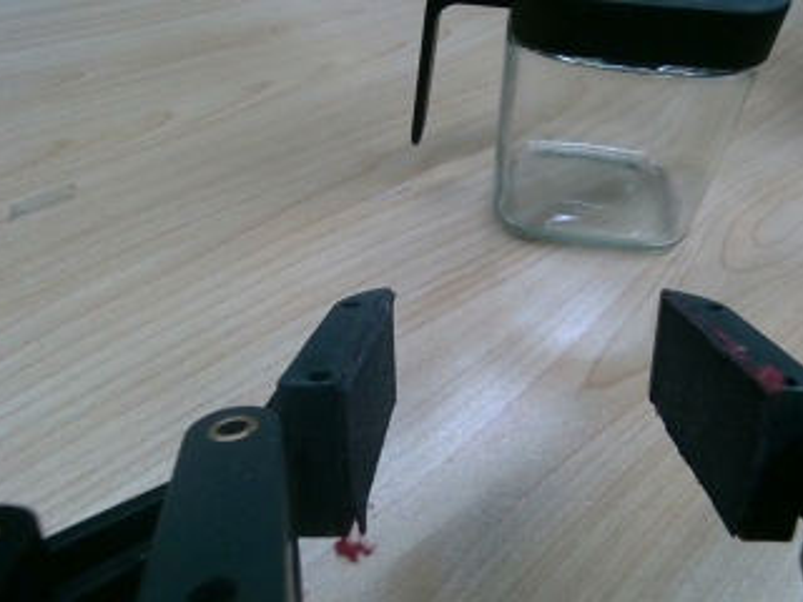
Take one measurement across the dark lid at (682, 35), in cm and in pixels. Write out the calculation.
Real size ≈ 6.8 cm
Opposite edges: (515, 35), (776, 35)
Apparent size = 776 - 515 = 261 px
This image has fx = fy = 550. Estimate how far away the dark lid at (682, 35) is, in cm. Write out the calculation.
Distance from the camera = focal length · real size / apparent size = 550 · 6.8 / 261 = 14.3 cm
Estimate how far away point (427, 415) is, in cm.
14.5
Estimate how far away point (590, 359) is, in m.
0.16
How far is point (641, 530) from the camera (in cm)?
12.7
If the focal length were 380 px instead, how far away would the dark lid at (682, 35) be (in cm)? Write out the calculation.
Distance from the camera = focal length · real size / apparent size = 380 · 6.8 / 261 = 9.9 cm
